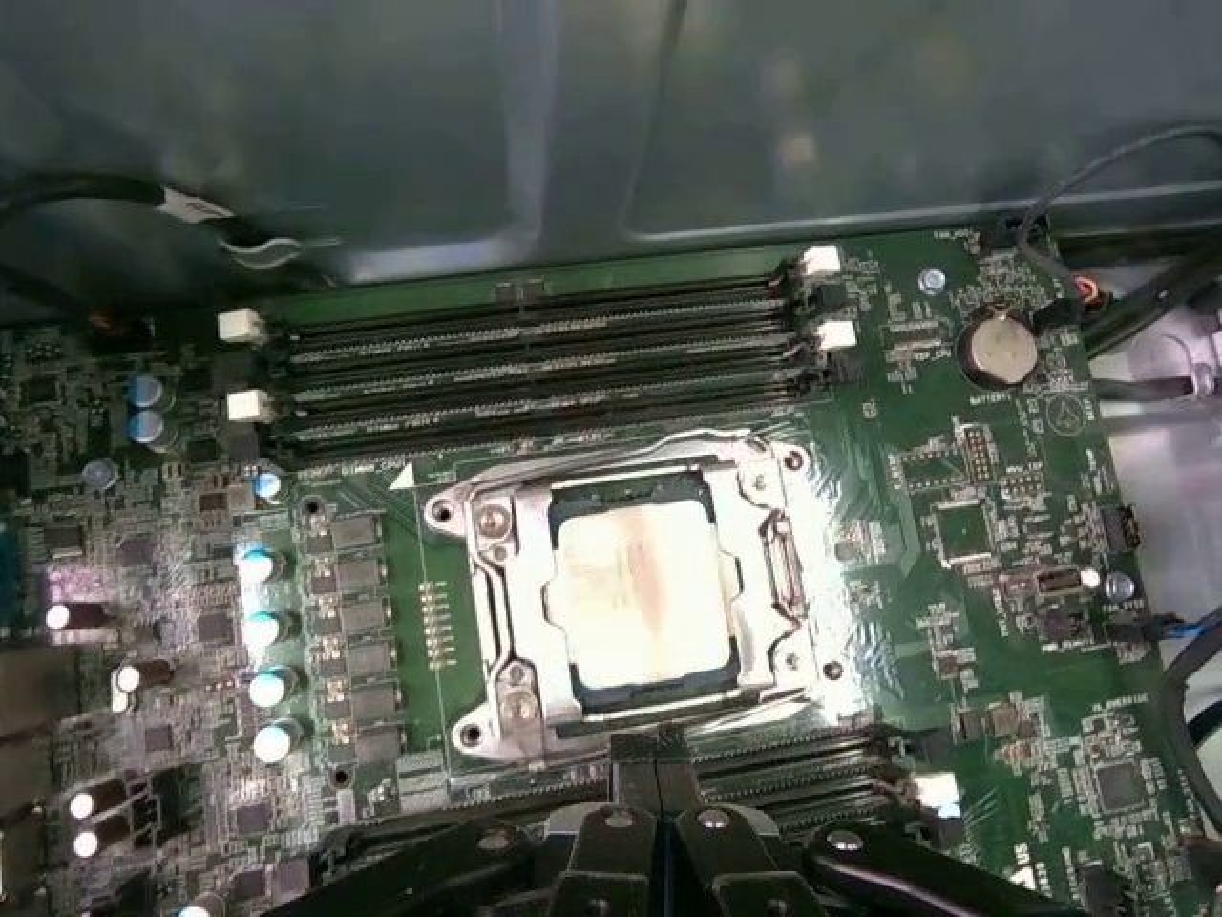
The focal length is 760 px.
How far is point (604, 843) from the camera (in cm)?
10.0
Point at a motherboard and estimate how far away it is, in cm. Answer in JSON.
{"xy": [354, 554], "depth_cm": 18.9}
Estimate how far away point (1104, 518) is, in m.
0.213
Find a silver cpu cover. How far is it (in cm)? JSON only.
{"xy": [642, 574], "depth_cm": 18.9}
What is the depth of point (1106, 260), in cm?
24.5
